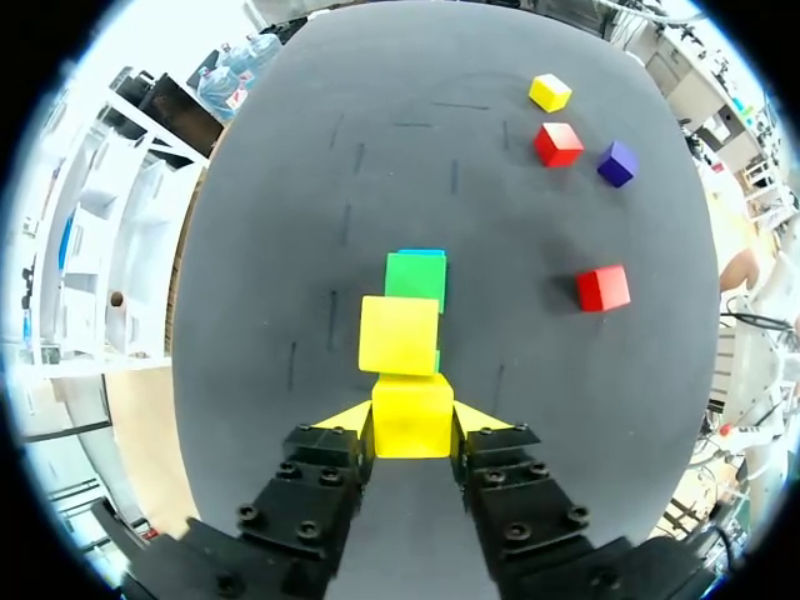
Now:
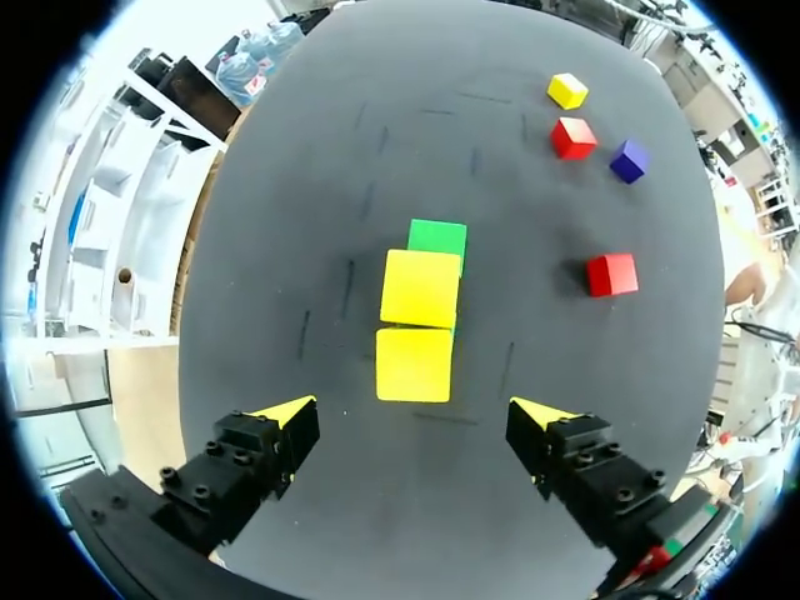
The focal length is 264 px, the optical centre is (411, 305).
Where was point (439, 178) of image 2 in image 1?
[418, 197]
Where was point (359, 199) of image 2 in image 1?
[337, 224]
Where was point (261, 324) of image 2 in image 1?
[250, 356]
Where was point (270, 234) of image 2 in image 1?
[251, 264]
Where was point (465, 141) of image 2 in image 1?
[444, 155]
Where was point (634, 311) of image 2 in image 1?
[626, 322]
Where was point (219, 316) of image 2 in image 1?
[208, 348]
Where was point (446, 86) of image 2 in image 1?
[423, 95]
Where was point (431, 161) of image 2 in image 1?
[410, 179]
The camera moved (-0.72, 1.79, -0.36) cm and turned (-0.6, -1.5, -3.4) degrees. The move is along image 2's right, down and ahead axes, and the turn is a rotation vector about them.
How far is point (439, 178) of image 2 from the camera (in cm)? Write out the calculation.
Same point in image 1: (418, 197)
Lens distortion: too large to triangulate
Depth ≈ 19.9 cm
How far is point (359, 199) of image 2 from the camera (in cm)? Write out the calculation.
Same point in image 1: (337, 224)
Lens distortion: too large to triangulate
Depth ≈ 20.5 cm
